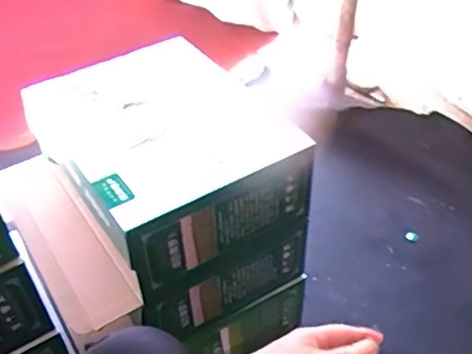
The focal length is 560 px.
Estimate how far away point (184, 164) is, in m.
0.749
